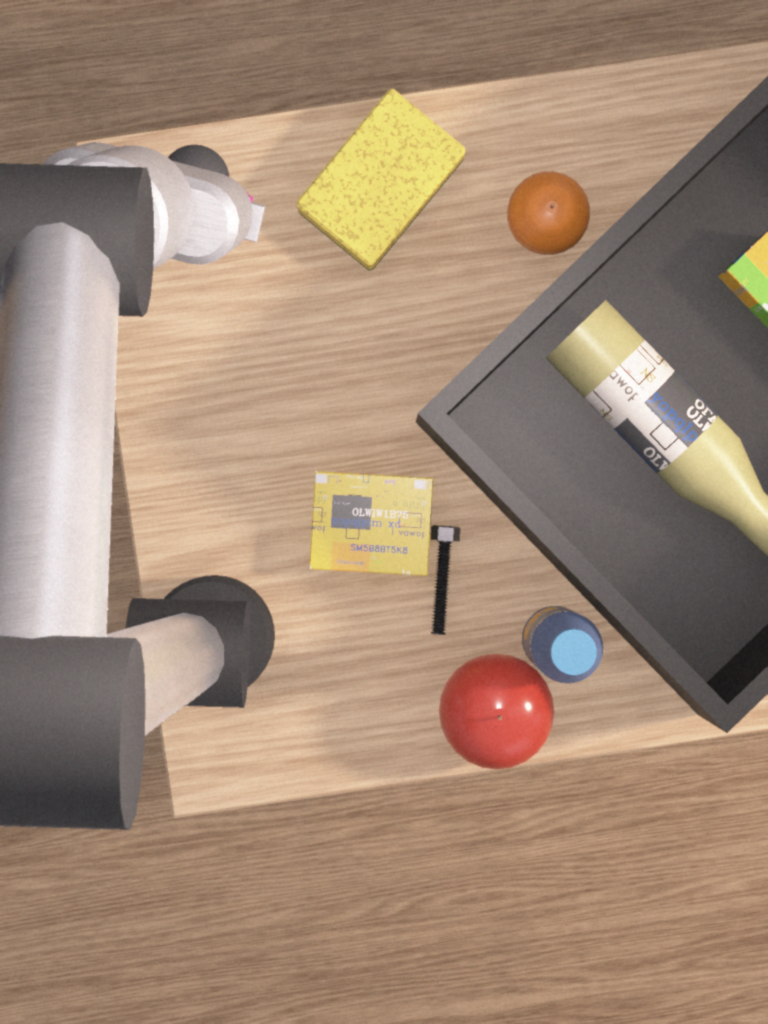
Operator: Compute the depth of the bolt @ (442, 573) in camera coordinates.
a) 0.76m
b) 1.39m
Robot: b
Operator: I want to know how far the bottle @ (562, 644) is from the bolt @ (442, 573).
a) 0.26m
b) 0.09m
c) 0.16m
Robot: c
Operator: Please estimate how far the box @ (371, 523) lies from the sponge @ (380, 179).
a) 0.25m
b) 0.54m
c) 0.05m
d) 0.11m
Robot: a
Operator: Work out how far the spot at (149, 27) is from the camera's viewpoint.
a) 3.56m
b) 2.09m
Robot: b
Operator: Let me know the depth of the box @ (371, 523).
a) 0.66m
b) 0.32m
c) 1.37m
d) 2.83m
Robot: c
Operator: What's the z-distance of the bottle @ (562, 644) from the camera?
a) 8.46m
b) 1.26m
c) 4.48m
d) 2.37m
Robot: b
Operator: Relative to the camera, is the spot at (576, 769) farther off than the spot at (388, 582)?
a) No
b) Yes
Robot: b
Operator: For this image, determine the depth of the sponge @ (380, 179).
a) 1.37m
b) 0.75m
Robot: a
